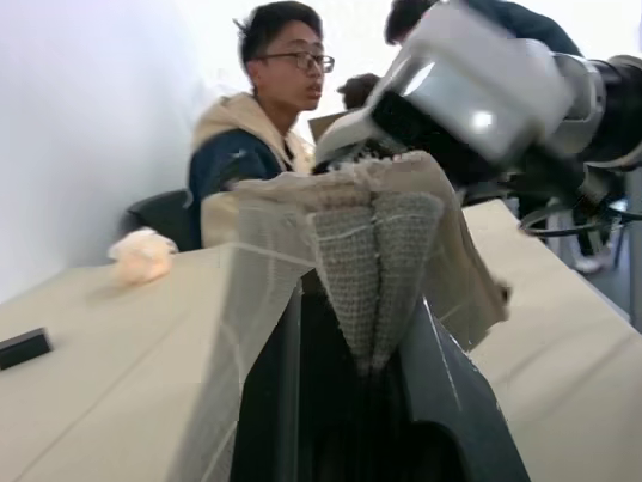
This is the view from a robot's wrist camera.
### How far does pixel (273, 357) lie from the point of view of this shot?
2.6 in

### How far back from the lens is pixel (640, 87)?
10.7 in

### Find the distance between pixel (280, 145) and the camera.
37.4 in

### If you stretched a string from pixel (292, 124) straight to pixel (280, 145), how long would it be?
2.8 in

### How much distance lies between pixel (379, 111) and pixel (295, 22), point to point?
35.0 in

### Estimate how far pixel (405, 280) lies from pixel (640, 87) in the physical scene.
11.1 in

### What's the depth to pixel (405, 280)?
2.6 in

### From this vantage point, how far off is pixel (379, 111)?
5.6 in

